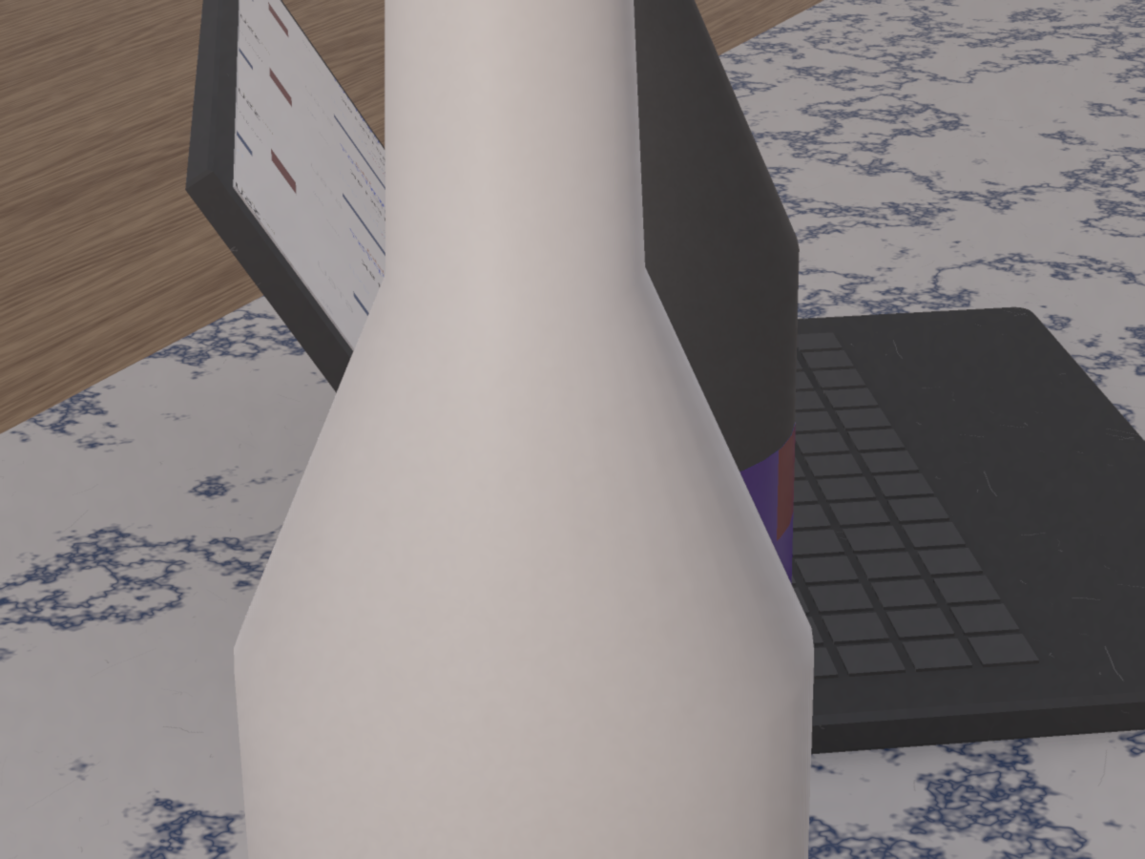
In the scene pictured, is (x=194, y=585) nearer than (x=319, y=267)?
No

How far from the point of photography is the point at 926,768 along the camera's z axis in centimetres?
64.4

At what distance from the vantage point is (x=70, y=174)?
339.9 cm

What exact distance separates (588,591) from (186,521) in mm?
527

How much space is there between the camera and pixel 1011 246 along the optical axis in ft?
3.42

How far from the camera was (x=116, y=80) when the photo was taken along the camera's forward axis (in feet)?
12.72

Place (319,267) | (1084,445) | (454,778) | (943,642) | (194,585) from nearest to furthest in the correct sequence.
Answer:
(454,778) < (319,267) < (943,642) < (194,585) < (1084,445)

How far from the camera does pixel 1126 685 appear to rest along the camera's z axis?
660mm

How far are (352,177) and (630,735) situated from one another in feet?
1.64

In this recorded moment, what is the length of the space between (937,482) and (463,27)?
535 mm

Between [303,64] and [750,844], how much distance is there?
553 millimetres

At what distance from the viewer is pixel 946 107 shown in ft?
4.11

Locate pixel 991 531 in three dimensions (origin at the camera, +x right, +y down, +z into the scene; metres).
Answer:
(0.131, 0.032, 0.752)

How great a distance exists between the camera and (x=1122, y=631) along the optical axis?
689 mm

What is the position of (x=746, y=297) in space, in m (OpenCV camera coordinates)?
(0.032, -0.024, 0.442)

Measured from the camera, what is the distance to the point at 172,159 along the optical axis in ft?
11.35

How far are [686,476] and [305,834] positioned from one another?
0.212 feet

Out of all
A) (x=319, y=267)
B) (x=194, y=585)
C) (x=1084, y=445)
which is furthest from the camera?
(x=1084, y=445)

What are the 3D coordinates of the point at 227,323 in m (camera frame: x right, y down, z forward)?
(-0.138, -0.043, 0.968)

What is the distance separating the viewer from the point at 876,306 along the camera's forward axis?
0.98 metres

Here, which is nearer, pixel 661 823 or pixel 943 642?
pixel 661 823

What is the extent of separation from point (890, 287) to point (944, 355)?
110 mm

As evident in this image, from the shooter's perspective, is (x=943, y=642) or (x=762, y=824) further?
(x=943, y=642)
